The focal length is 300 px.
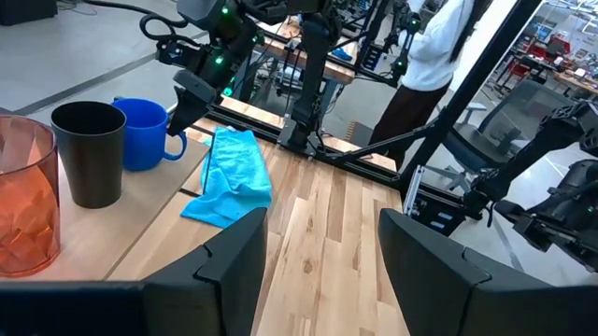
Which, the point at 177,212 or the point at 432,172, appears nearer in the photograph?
the point at 177,212

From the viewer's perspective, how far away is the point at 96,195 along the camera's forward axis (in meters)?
0.40

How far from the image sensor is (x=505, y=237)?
254.2 centimetres

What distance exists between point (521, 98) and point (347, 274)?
106.24 inches

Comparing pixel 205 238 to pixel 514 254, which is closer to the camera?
pixel 205 238

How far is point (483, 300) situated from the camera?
0.05 m

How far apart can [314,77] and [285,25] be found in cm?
170.8

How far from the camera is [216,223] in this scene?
2.109 feet

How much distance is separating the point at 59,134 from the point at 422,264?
0.40 m

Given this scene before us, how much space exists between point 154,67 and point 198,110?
314.8 centimetres

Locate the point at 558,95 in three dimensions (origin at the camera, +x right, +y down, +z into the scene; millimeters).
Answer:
(1932, -563, 2249)

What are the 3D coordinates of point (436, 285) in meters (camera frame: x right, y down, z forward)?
(0.031, 0.026, 0.068)

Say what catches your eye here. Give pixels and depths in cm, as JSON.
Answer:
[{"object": "light-blue cloth", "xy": [229, 177], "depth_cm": 75.5}]

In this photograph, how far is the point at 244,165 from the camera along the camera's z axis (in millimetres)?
814

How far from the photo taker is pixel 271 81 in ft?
9.61

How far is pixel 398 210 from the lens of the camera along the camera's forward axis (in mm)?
898

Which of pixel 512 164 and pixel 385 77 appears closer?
pixel 512 164

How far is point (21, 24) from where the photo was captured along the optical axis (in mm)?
2936
